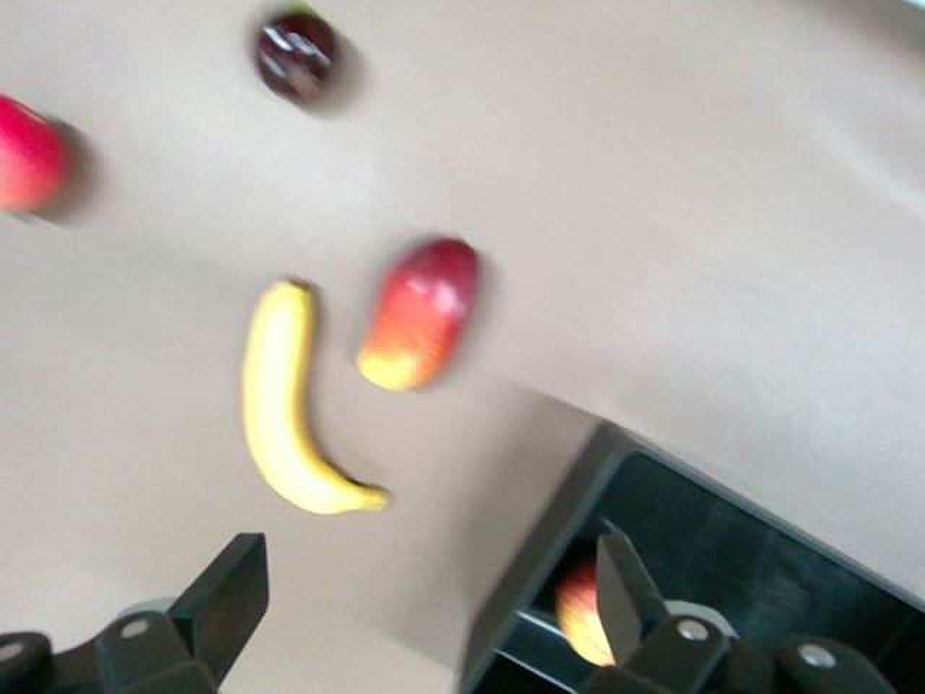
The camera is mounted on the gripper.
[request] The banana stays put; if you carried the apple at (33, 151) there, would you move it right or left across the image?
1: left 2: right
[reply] 2
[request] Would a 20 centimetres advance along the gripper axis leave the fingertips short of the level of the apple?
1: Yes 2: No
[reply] 1
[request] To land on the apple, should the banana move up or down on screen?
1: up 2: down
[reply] 1
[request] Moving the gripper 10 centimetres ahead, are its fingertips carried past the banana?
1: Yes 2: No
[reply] 2
